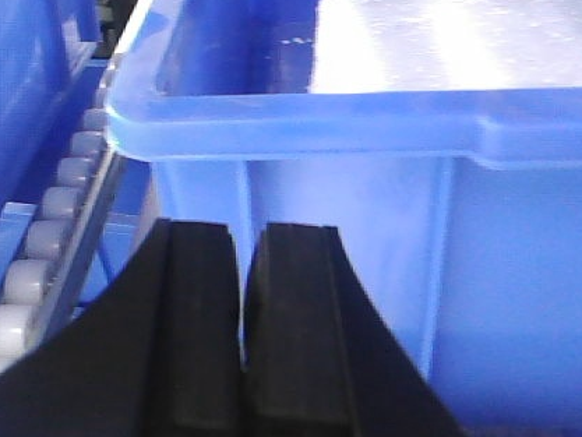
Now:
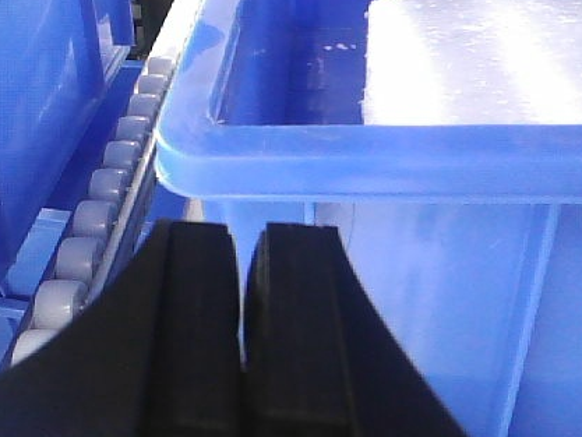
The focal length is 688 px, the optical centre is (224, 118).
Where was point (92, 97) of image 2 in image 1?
[59, 91]
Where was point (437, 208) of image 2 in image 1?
[354, 167]
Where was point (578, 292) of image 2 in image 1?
[480, 239]
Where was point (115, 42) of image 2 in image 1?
[81, 39]
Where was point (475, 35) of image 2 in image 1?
[415, 26]
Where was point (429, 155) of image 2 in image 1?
[340, 117]
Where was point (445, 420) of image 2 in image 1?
on the gripper
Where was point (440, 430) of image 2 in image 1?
on the gripper
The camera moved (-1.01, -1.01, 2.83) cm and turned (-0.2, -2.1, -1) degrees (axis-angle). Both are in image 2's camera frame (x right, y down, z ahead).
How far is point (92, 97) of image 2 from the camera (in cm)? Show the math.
In image 1: (59, 91)
Lens distortion: small
With the camera's turn undone = (59, 91) rotated by (0.2, 2.1, 1) degrees = (86, 86)
Disparity in y = 86 - 97 = -11 px
Pixels from centre = 86 - 118 = -32 px
Depth = (focal length * move down - pixels from centre * move ahead) / disparity = (688 * (-1.01) - (-32) * 2.83) / (-11) = (-694.88 - (-90.56)) / (-11) = -604.32 / (-11) = 54.9 cm
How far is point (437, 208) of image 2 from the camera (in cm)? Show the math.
In image 1: (354, 167)
Lens distortion: small
With the camera's turn undone = (354, 167) rotated by (0.2, 2.1, 1) degrees = (379, 167)
Disparity in x = 379 - 437 = -58 px
Pixels from centre = 379 - 224 = 155 px
Depth = (focal length * move right - pixels from centre * move ahead) / disparity = (688 * (-1.01) - 155 * 2.83) / (-58) = (-694.88 - 438.65) / (-58) = -1133.53 / (-58) = 19.5 cm
